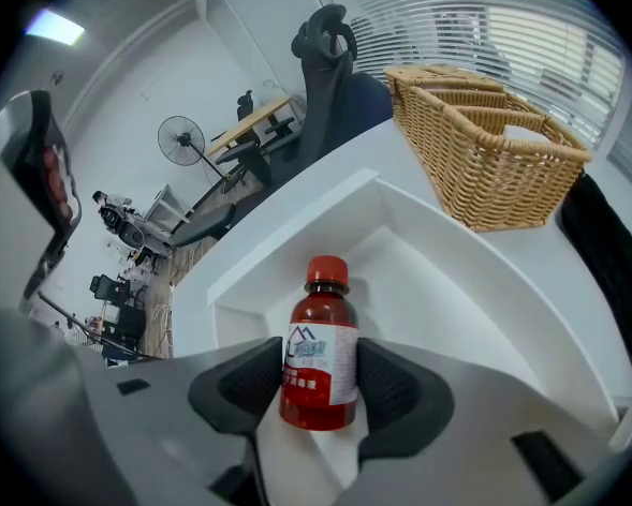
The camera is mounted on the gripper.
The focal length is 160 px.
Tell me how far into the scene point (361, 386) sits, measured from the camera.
0.086 m

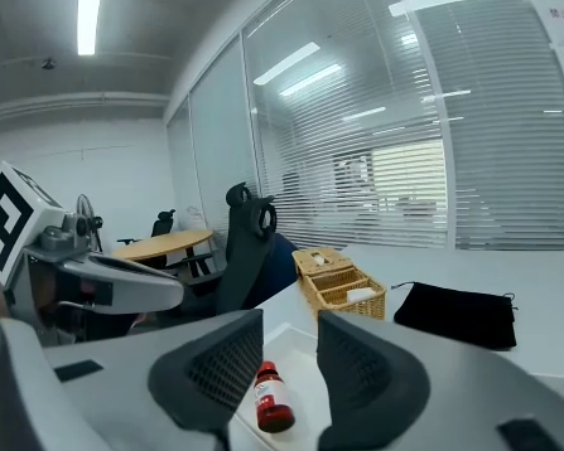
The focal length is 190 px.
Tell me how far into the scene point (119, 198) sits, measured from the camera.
2.172 m

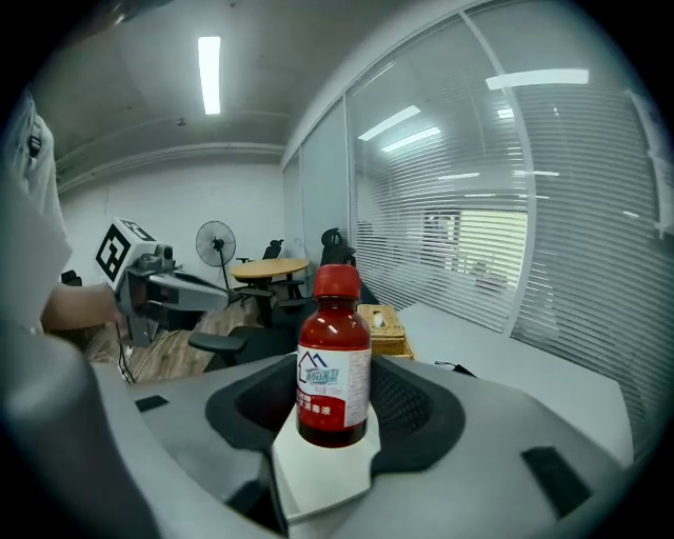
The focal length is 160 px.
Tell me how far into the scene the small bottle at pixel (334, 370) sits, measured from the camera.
0.086 m

